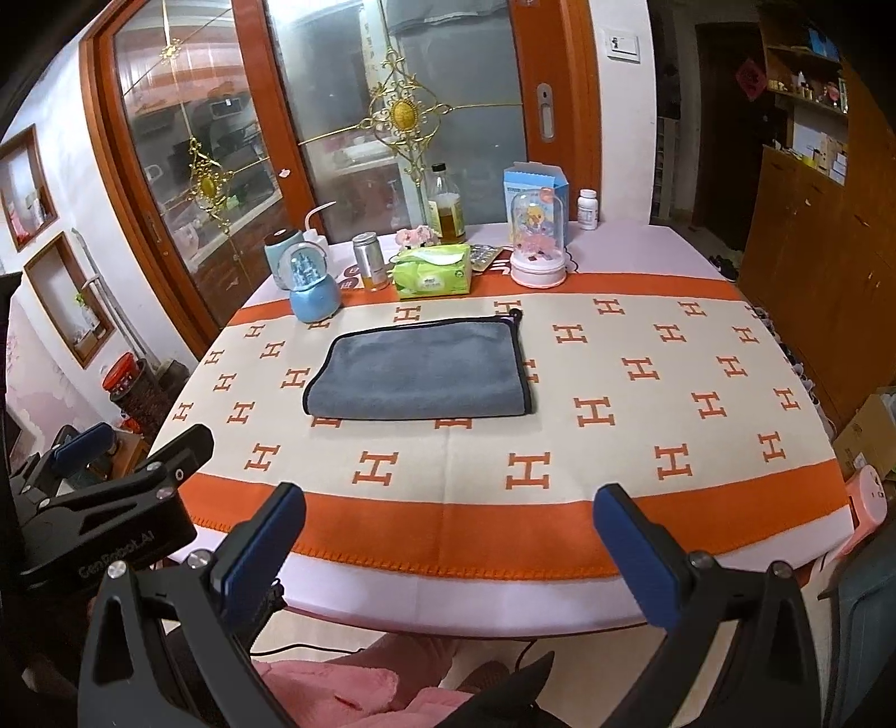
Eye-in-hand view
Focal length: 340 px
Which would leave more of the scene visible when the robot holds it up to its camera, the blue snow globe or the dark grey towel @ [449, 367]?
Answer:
The blue snow globe.
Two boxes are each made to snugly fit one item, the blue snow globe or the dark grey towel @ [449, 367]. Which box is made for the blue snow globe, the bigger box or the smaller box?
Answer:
The smaller box.
